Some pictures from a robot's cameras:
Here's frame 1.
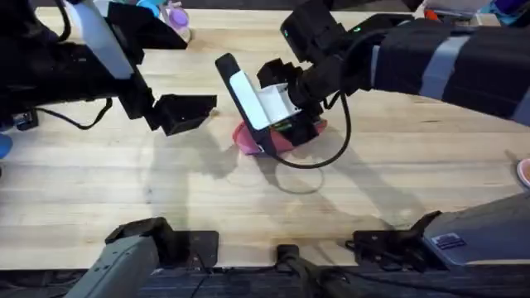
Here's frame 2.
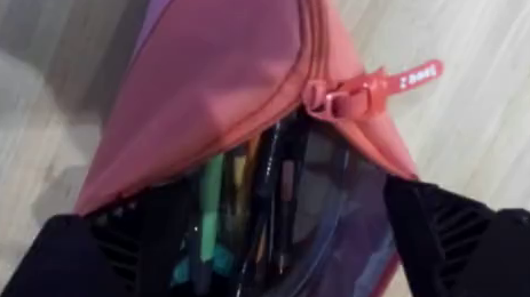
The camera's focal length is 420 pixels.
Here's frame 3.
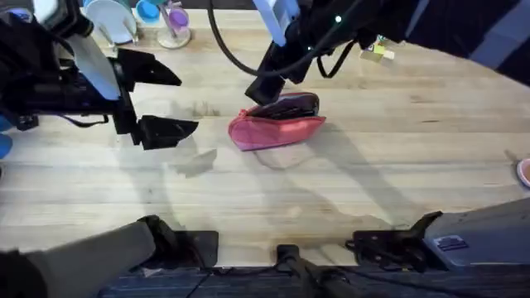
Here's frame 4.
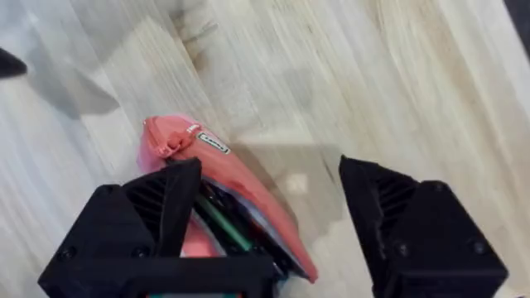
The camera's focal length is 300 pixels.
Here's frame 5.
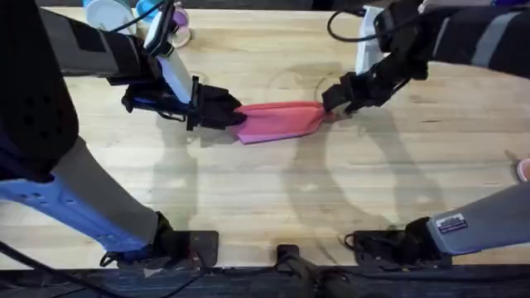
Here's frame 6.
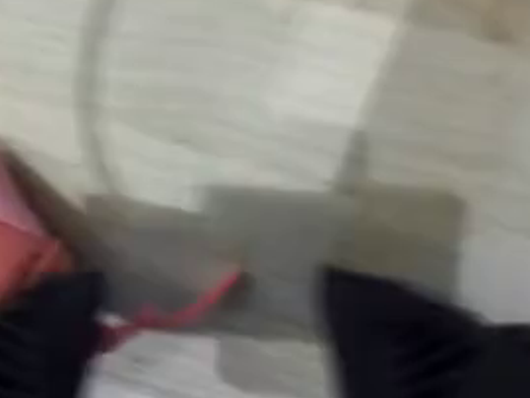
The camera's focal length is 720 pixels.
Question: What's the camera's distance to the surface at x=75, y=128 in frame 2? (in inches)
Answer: 8.5 inches

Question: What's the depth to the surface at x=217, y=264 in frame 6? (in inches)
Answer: 8.5 inches

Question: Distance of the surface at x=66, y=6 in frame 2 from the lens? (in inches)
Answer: 7.8 inches

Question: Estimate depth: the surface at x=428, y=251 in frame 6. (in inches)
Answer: 8.0 inches

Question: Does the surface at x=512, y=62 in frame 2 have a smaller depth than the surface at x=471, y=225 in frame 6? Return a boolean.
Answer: False

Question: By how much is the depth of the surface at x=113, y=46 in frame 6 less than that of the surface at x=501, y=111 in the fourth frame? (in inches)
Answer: 8.1 inches

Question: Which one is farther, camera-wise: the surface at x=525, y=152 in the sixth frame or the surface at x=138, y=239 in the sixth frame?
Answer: The surface at x=138, y=239 in the sixth frame

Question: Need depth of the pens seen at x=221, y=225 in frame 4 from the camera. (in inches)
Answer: 12.8 inches

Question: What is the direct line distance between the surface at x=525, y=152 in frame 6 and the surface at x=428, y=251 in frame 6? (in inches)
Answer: 1.4 inches

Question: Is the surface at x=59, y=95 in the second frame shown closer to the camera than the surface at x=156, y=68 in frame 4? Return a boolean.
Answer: True

